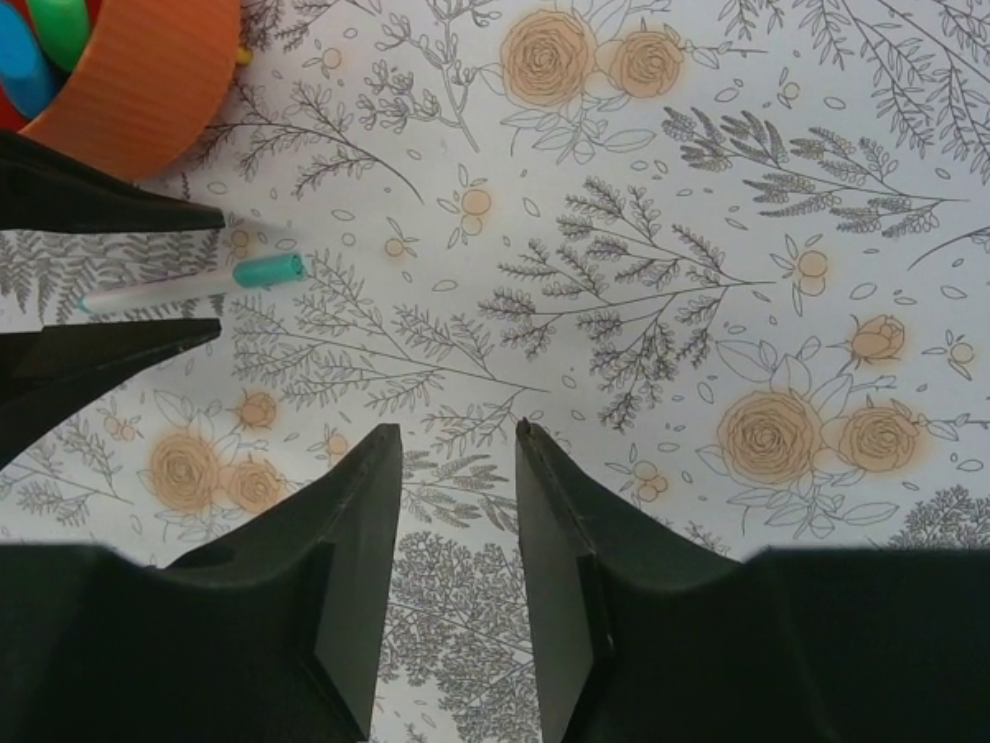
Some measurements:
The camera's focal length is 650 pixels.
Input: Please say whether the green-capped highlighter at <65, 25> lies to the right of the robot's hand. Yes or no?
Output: no
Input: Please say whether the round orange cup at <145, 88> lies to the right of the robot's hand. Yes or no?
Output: no
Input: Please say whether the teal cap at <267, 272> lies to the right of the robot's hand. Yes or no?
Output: no
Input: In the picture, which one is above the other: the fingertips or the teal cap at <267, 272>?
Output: the teal cap at <267, 272>
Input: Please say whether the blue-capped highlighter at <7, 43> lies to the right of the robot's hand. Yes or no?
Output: no
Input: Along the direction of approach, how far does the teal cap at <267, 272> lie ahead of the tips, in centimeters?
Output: 14.1 centimeters
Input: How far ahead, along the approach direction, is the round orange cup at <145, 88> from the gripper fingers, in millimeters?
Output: 150 millimeters
